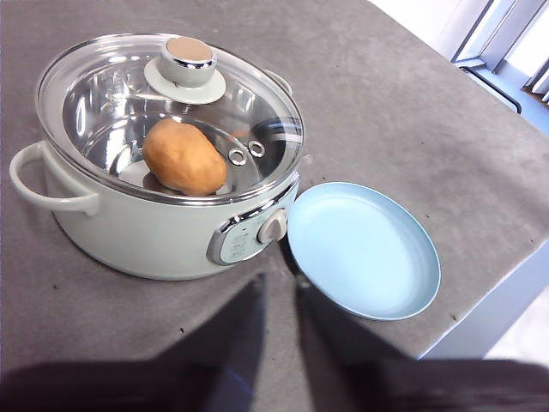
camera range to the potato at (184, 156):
37 centimetres
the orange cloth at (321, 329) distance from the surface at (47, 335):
not found
